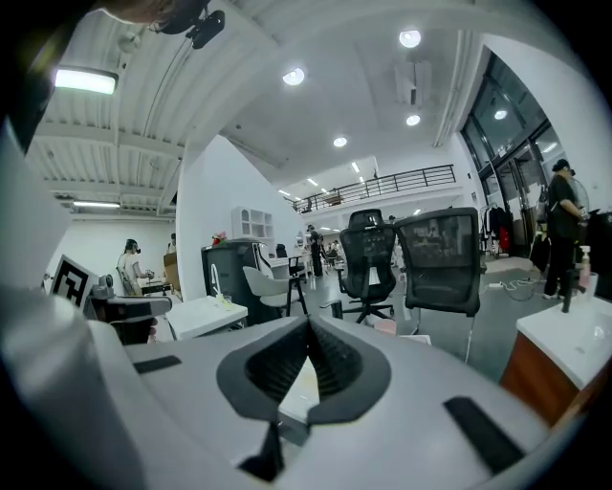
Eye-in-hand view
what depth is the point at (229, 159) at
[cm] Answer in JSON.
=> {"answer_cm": 280}
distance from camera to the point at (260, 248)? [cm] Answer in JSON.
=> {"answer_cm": 170}
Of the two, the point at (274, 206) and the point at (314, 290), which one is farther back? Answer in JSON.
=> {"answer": "point at (274, 206)"}
